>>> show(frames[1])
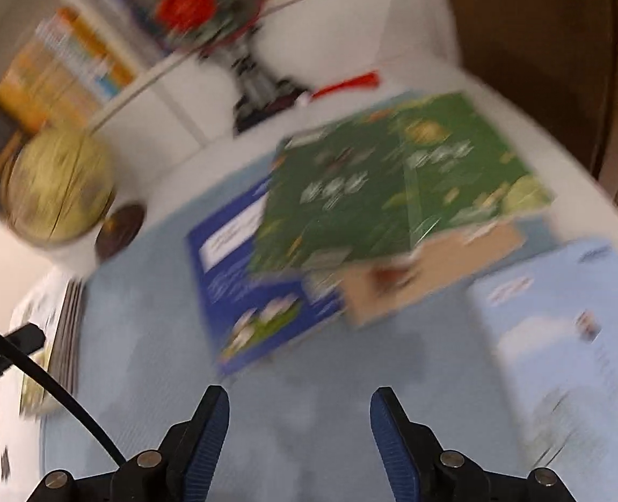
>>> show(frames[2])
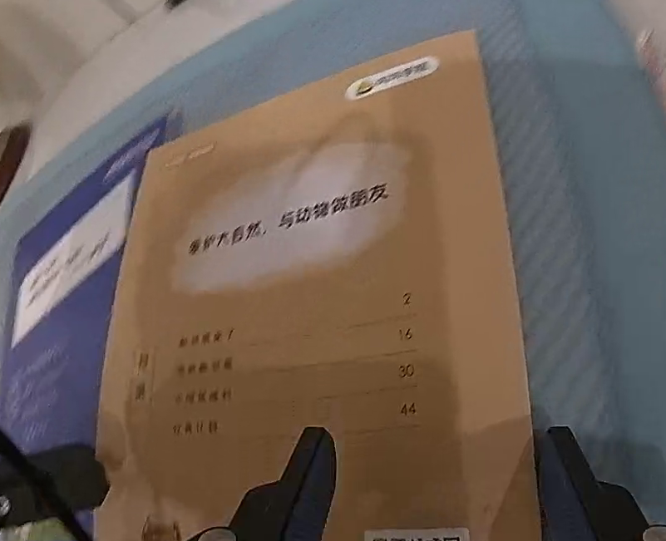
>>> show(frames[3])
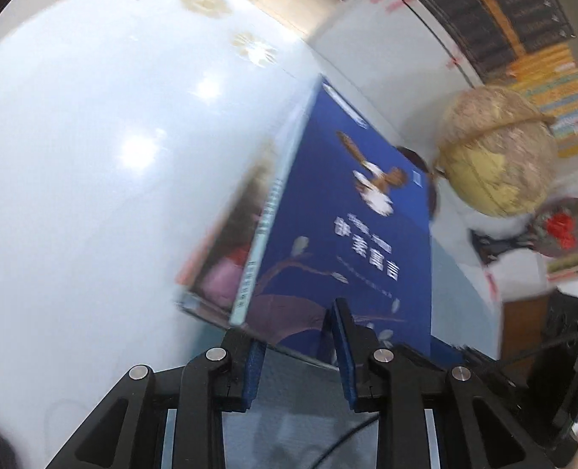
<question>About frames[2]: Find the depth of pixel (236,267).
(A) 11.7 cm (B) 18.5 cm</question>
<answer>(B)</answer>
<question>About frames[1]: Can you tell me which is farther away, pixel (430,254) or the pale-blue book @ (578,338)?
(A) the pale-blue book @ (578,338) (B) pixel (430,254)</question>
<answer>(B)</answer>
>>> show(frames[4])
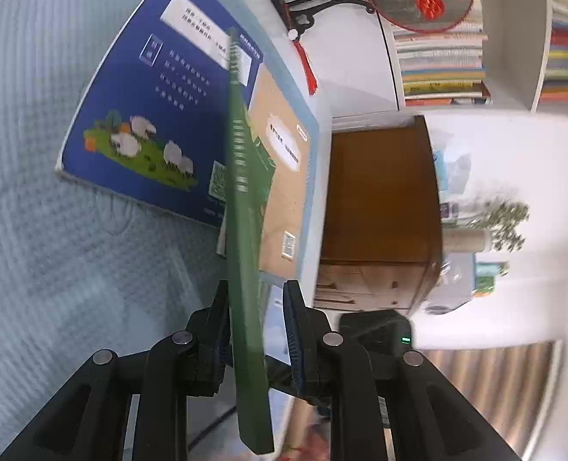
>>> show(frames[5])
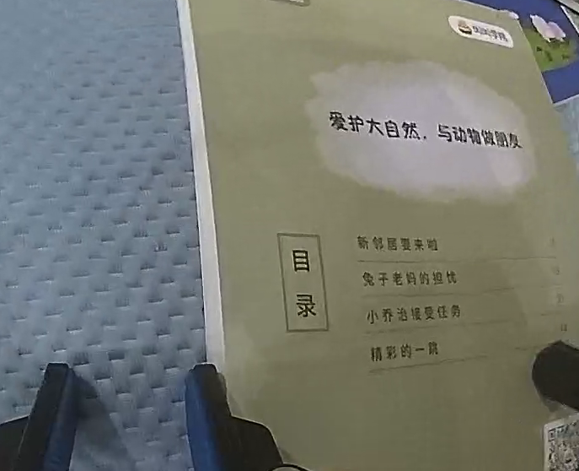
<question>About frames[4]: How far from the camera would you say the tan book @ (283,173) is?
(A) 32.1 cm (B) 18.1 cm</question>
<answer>(A)</answer>
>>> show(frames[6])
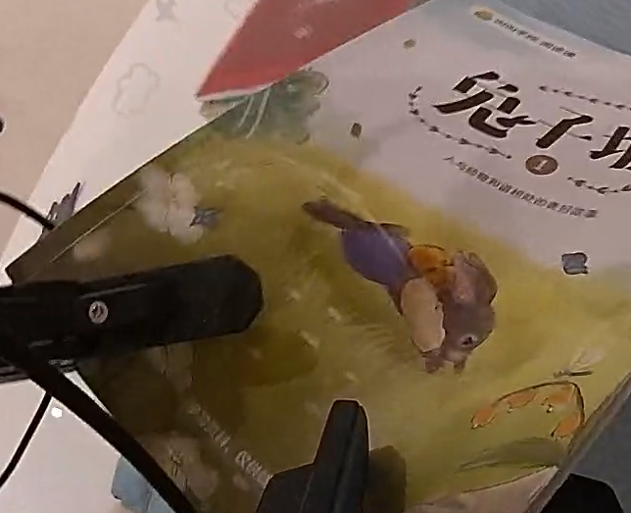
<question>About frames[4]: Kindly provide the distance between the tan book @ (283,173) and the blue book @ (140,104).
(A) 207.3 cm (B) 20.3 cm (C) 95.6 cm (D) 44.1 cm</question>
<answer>(B)</answer>
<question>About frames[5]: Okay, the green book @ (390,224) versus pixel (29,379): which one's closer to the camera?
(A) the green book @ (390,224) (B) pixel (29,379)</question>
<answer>(B)</answer>
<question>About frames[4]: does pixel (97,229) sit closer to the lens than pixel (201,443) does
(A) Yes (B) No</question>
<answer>(A)</answer>
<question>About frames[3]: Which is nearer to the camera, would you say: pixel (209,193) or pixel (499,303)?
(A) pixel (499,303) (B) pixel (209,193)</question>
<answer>(B)</answer>
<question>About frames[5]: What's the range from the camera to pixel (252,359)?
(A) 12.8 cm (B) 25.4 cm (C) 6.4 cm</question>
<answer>(A)</answer>
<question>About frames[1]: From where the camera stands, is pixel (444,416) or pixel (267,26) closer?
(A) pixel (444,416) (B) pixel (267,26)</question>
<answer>(A)</answer>
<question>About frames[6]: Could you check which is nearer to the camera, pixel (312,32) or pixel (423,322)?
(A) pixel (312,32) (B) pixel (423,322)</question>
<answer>(B)</answer>
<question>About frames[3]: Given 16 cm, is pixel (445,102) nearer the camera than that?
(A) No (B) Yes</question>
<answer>(A)</answer>
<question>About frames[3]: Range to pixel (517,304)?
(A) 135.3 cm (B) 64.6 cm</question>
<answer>(B)</answer>
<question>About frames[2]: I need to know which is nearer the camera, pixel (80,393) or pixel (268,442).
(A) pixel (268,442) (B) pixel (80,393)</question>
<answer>(A)</answer>
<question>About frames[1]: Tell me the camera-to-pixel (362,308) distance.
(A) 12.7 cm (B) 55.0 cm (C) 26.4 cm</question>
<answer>(C)</answer>
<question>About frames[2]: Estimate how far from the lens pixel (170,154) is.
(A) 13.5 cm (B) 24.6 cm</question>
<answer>(B)</answer>
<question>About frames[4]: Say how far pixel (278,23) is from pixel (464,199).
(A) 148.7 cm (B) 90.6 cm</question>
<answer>(B)</answer>
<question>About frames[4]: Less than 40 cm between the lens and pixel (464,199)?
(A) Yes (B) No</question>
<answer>(B)</answer>
